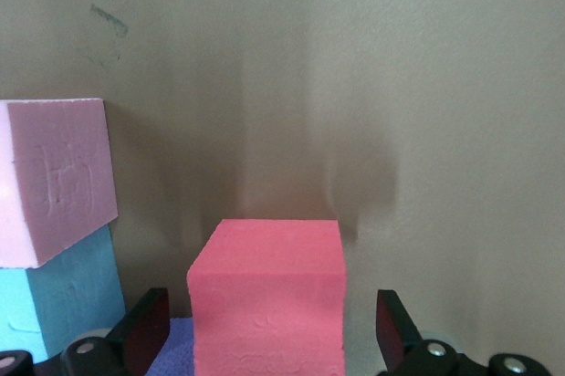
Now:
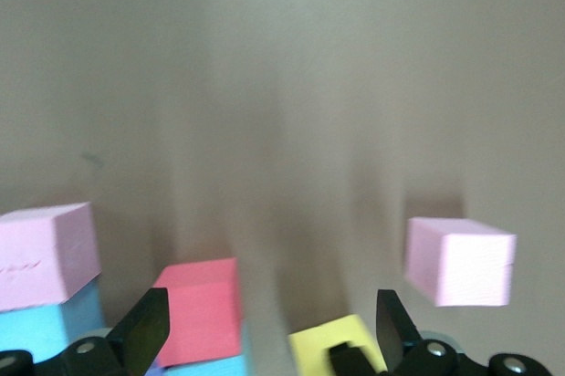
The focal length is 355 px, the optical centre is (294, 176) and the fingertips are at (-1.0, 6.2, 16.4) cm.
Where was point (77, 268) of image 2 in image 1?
[66, 208]
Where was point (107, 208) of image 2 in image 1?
[133, 111]
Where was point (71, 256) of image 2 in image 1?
[54, 186]
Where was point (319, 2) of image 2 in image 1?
out of view
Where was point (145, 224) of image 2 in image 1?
[193, 143]
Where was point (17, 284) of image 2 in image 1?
out of view
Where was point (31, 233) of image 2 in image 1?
out of view
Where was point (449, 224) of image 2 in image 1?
out of view
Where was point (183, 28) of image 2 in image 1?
out of view
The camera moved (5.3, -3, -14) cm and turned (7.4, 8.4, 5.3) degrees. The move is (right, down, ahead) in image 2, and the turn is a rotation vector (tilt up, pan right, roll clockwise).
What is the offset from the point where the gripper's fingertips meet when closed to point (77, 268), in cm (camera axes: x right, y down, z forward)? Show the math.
Match in image 1: (66, 208)
Lens distortion: small
Corrected for the turn = (66, 208) rotated by (-7.4, -8.4, -5.3) degrees = (-16, 289)
Disparity in x = -16 - 77 = -93 px
Pixels from centre = -16 - 294 = -310 px
Depth = (focal length × move right - pixels from centre × move ahead) / disparity = (355 × 5.3 - (-310) × (-14)) / (-93) = (1881.5 - 4340) / (-93) = -2458.5 / (-93) = 26.4 cm
Right of the camera ≈ -16.4 cm
Down from the camera ≈ 7.0 cm
From the fingertips = (right, down, depth) - fingertips = (-16.4, 7.0, 26.4) - (-1.0, 6.2, 16.4) = (-15.4, 0.8, 10.0) cm
Between the fingers? no
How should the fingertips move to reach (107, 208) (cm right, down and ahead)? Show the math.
Match in image 1: (133, 111)
Lens distortion: small
Corrected for the turn = (133, 111) rotated by (-7.4, -8.4, -5.3) degrees = (64, 173)
Disparity in x = 64 - 107 = -43 px
Pixels from centre = 64 - 294 = -230 px
Depth = (focal length × move right - pixels from centre × move ahead) / disparity = (355 × 5.3 - (-230) × (-14)) / (-43) = (1881.5 - 3220) / (-43) = -1338.5 / (-43) = 31.1 cm
Right of the camera ≈ -16.6 cm
Down from the camera ≈ 2.8 cm
From the fingertips = (right, down, depth) - fingertips = (-16.6, 2.8, 31.1) - (-1.0, 6.2, 16.4) = (-15.6, -3.4, 14.7) cm
Between the fingers? no
